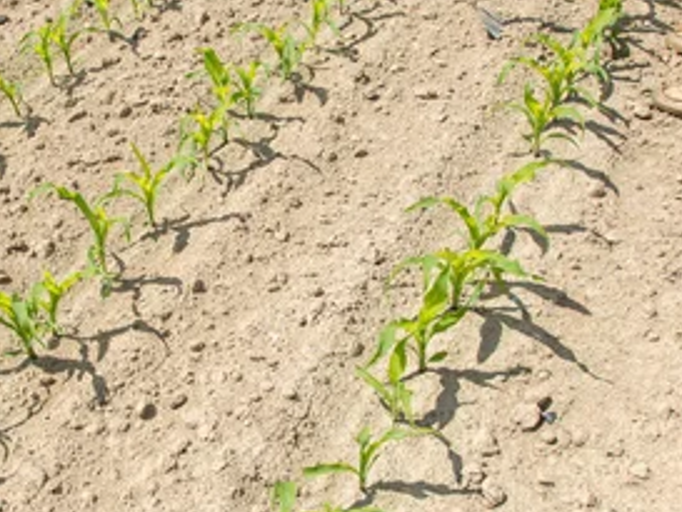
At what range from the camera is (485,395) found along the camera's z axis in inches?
107

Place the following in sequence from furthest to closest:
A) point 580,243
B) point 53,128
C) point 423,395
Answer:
point 53,128 > point 580,243 > point 423,395

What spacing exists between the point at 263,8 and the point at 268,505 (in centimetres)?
313

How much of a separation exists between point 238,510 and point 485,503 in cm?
70

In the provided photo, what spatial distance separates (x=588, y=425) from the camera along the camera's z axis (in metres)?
2.65

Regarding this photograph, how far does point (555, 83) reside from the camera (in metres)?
3.72

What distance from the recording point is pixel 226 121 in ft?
12.0

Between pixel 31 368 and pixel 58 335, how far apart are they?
0.17m

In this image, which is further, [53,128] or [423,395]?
[53,128]

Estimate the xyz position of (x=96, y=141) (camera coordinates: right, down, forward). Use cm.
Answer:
(-115, -54, 379)

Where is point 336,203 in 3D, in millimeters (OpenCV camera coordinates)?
(-32, -214, 3467)

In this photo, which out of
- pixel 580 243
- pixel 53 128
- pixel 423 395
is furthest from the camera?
pixel 53 128

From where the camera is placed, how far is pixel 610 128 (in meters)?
3.85

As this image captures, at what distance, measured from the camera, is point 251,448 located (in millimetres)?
2549

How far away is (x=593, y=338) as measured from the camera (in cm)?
292

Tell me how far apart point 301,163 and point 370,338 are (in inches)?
41.1

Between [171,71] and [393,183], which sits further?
[171,71]

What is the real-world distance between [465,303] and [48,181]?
1860 millimetres

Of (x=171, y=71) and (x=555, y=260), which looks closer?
(x=555, y=260)

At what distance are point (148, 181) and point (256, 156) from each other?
640 mm

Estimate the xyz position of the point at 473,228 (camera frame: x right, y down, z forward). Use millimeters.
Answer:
(437, -92, 2977)

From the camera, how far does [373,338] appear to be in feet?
9.58

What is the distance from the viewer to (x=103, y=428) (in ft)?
8.52
